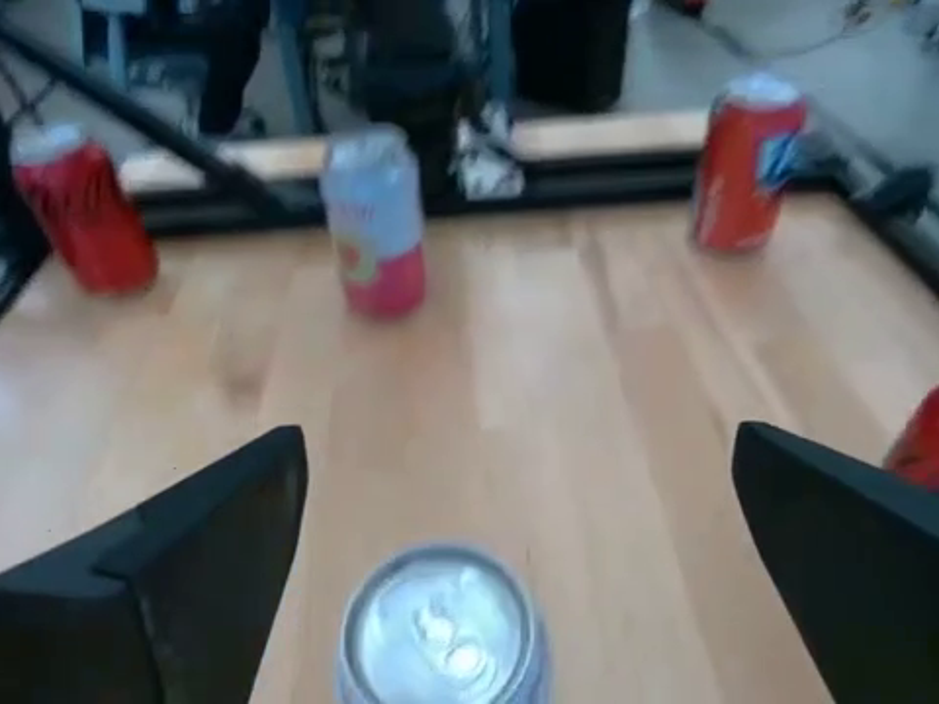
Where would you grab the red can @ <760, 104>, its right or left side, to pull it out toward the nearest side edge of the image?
right
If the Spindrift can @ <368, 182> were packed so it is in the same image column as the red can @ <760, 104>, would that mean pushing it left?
no
